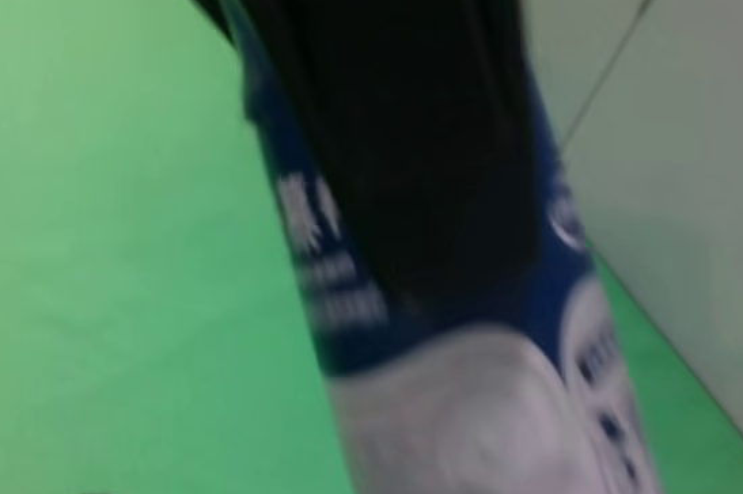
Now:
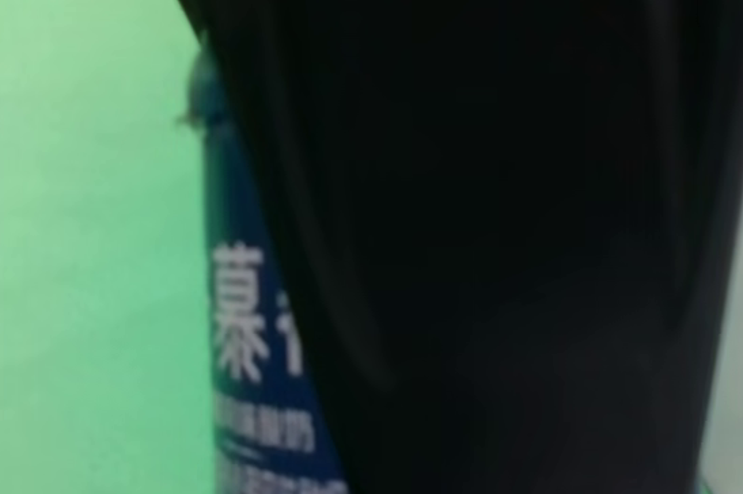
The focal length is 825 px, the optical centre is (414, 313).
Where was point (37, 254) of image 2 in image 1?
[108, 300]
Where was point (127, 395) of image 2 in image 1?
[198, 411]
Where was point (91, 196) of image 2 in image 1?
[148, 245]
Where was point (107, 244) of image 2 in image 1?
[167, 285]
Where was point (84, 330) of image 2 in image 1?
[156, 359]
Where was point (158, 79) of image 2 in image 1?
[193, 136]
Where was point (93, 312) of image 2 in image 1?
[161, 344]
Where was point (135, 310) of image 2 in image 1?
[196, 337]
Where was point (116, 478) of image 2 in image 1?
[197, 481]
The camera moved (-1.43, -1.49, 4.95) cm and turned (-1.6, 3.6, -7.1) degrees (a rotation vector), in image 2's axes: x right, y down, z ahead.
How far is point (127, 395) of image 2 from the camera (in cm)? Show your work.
In image 1: (198, 411)
Lens distortion: small
Without the rotation = (198, 411) rotated by (1.6, -3.6, 7.1) degrees = (133, 358)
Disparity in y = 358 - 395 = -37 px
Pixels from centre = 358 - 313 = 45 px
Depth = (focal length * move down - pixels from centre * move ahead) / disparity = (825 * (-1.49) - 45 * 4.95) / (-37) = (-1229.25 - 222.75) / (-37) = -1452 / (-37) = 39.2 cm
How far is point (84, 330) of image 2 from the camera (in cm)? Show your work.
In image 1: (156, 359)
Lens distortion: small
Without the rotation = (156, 359) rotated by (1.6, -3.6, 7.1) degrees = (96, 301)
Disparity in y = 301 - 330 = -29 px
Pixels from centre = 301 - 313 = -12 px
Depth = (focal length * move down - pixels from centre * move ahead) / disparity = (825 * (-1.49) - (-12) * 4.95) / (-29) = (-1229.25 - (-59.4)) / (-29) = -1169.85 / (-29) = 40.3 cm
